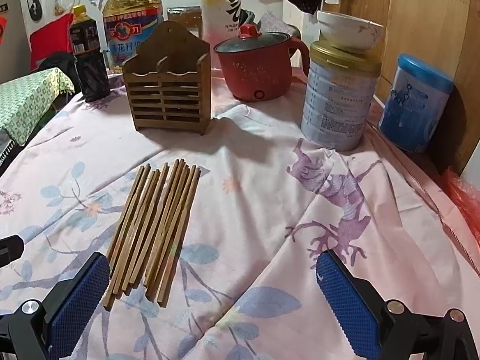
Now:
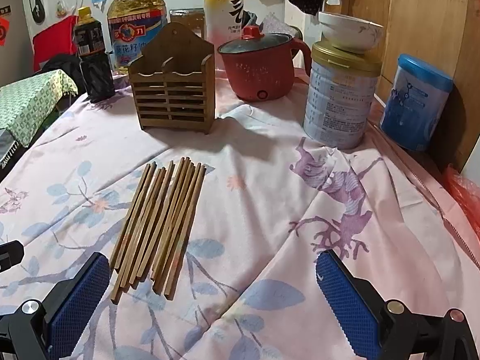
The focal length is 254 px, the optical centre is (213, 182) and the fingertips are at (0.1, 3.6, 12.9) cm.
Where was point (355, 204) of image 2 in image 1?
[353, 208]
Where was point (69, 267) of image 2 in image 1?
[62, 272]
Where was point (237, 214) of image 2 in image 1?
[232, 217]
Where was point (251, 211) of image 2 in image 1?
[246, 215]
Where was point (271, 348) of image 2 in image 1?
[266, 356]
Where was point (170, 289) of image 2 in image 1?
[163, 296]
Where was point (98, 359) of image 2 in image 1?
out of view
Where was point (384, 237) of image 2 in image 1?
[383, 242]
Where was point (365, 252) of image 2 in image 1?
[363, 258]
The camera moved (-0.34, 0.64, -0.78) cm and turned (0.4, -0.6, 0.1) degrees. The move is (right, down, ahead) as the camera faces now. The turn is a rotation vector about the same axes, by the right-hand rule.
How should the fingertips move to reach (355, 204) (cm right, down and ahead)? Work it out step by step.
Same point in image 1: (353, 208)
Lens distortion: too large to triangulate
Estimated depth ≈ 30.6 cm
Right of the camera ≈ 19.4 cm
Down from the camera ≈ 3.0 cm
From the fingertips = (right, down, depth) - fingertips = (19.4, 3.0, 30.6) - (0.1, 3.6, 12.9) = (19.3, -0.6, 17.7) cm
Would closing now pinch that exact spot? no
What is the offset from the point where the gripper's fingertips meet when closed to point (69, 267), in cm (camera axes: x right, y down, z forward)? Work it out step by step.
Same point in image 1: (62, 272)
Lens distortion: too large to triangulate
Estimated depth ≈ 26.2 cm
Right of the camera ≈ -17.8 cm
Down from the camera ≈ 10.5 cm
From the fingertips = (right, down, depth) - fingertips = (-17.8, 10.5, 26.2) - (0.1, 3.6, 12.9) = (-17.9, 6.9, 13.3) cm
Would closing now pinch that exact spot? no
